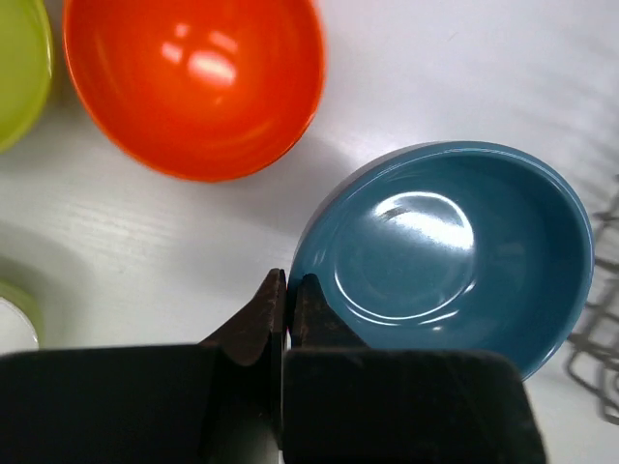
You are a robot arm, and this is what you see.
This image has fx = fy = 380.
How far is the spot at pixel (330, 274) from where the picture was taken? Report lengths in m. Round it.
It's roughly 0.16 meters from the lens.
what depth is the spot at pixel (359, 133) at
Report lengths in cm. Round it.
It's about 25 centimeters away.
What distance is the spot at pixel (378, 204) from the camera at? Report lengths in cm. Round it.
Close to 16 centimeters.
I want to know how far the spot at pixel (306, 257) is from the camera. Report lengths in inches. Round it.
I'd say 5 inches.
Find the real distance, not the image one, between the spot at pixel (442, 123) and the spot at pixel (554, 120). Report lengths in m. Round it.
Just about 0.09 meters.
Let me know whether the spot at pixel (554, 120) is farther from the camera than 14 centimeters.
yep
